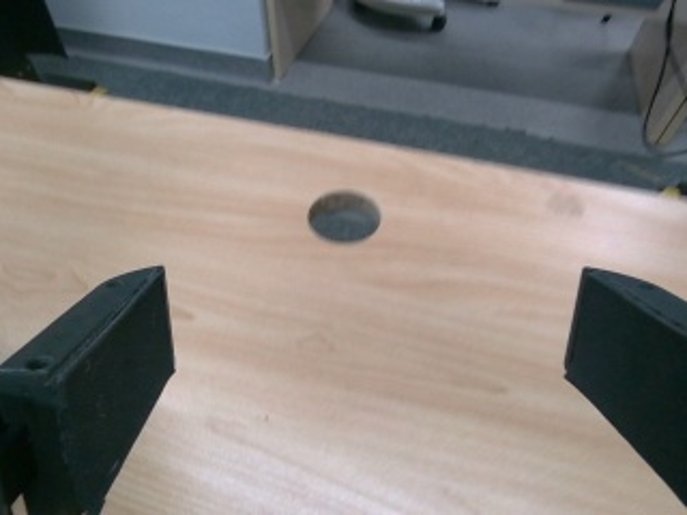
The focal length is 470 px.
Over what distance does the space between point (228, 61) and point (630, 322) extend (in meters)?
1.673

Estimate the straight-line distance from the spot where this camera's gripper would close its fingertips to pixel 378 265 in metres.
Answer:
0.185

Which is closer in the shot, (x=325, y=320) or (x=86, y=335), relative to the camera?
(x=86, y=335)

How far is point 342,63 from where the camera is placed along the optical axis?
5.332 feet

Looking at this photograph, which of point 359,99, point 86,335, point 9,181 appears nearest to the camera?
point 86,335

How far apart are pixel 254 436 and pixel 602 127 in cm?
151.5

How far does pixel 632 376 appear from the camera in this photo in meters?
0.082

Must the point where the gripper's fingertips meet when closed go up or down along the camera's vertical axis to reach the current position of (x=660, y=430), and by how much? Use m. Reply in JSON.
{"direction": "down", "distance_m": 0.021}

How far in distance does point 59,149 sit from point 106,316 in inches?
14.27

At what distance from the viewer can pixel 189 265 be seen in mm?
294

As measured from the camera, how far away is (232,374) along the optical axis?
247mm

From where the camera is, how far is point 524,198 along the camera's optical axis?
0.336 metres

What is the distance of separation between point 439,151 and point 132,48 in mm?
1144

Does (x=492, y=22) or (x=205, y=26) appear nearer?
(x=205, y=26)

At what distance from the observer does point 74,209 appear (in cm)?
32.3

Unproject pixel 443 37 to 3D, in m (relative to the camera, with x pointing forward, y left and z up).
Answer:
(1.758, -0.373, 0.826)

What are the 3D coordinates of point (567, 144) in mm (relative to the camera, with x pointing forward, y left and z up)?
(1359, -644, 324)

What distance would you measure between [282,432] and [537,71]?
170.7cm

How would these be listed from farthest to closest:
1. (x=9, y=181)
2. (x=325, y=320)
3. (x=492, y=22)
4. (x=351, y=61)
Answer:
(x=492, y=22), (x=351, y=61), (x=9, y=181), (x=325, y=320)

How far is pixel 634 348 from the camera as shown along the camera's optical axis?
8.1 centimetres

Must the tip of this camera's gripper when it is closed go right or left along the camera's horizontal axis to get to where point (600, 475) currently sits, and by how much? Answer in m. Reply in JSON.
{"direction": "right", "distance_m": 0.114}

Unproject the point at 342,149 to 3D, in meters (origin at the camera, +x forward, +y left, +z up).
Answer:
(0.370, 0.001, 0.086)

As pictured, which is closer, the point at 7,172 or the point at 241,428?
the point at 241,428

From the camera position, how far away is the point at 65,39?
1.669 meters

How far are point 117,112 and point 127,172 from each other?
8.5cm

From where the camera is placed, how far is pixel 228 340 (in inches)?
10.24

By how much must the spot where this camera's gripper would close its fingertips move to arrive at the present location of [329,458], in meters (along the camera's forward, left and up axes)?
(0.109, 0.012, -0.089)
